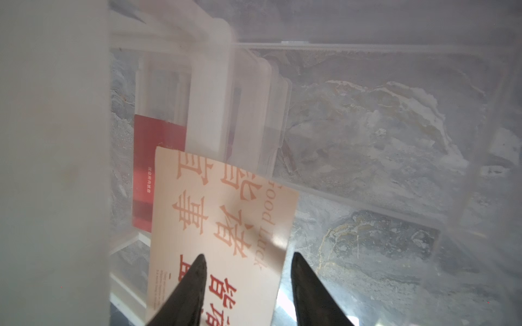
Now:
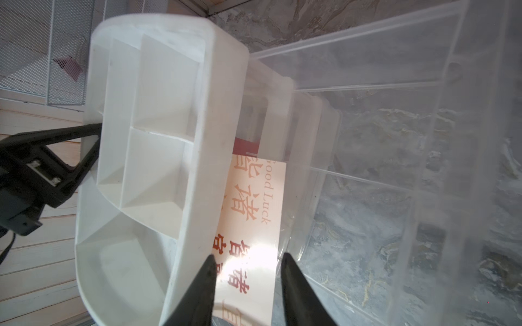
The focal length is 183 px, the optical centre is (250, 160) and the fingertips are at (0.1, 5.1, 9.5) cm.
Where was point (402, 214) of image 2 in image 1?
[350, 196]
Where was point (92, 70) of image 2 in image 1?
out of view
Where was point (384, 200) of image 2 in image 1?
[333, 183]
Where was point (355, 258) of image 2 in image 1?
[306, 244]
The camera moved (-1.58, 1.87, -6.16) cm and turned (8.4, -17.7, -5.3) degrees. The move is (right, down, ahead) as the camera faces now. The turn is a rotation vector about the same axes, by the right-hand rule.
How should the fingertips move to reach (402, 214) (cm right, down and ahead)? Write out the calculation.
Same point in image 1: (350, 196)
Lens distortion: small
Corrected for the turn = (350, 196) rotated by (-8.4, 17.7, 5.3) degrees = (444, 255)
Disparity in x = 444 − 402 = 42 px
Pixels from centre = 444 − 250 = 194 px
Depth = (focal length × move right − pixels from centre × move ahead) / disparity = (183 × (-1.58) − 194 × (-6.16)) / 42 = (-289.14 − (-1195.04)) / 42 = 905.9 / 42 = 21.6 cm
Right of the camera ≈ 18.0 cm
Down from the camera ≈ 6.0 cm
From the fingertips = (right, down, depth) − fingertips = (18.0, 6.0, 21.6) − (0.1, 5.1, 9.5) = (17.9, 0.9, 12.1) cm
Between the fingers? no
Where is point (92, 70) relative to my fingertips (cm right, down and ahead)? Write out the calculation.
Same point in image 1: out of view, so can't triangulate
Depth ≈ 18.2 cm
Right of the camera ≈ -15.8 cm
Down from the camera ≈ -8.4 cm
From the fingertips = (right, down, depth) − fingertips = (-15.8, -8.4, 18.2) − (0.1, 5.1, 9.5) = (-15.9, -13.5, 8.7) cm
Between the fingers? no
